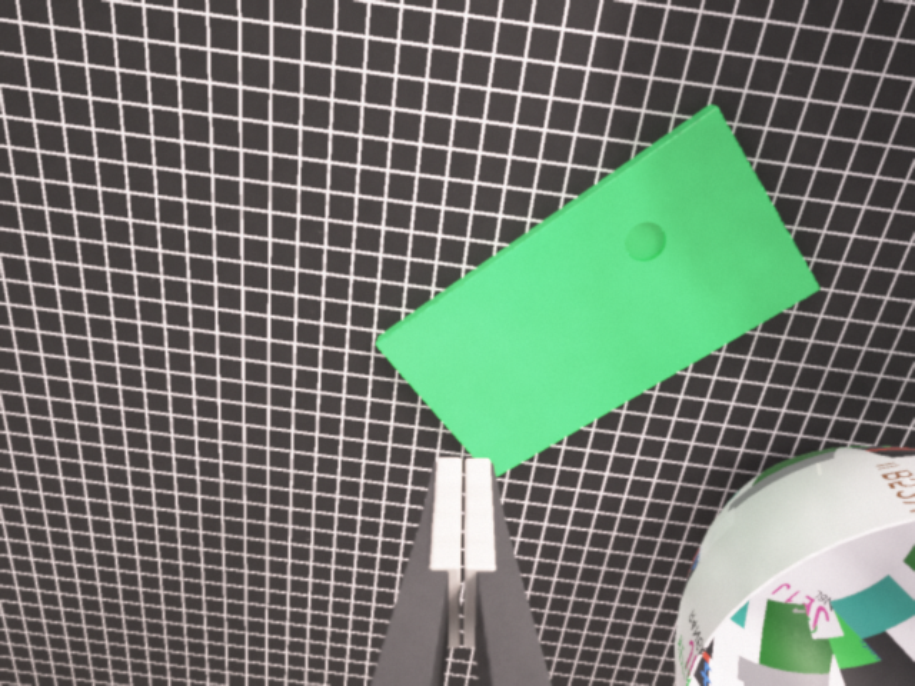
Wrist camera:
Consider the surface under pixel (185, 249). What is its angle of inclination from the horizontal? 0 degrees.
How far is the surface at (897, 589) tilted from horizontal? 51 degrees.
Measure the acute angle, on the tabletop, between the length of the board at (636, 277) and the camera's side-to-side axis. 37 degrees.
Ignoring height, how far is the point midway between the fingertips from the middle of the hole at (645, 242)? 7.8 cm.
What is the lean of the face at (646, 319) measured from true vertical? 90 degrees.
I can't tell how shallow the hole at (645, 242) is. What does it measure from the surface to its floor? 0.3 cm.
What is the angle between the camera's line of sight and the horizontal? 65 degrees.
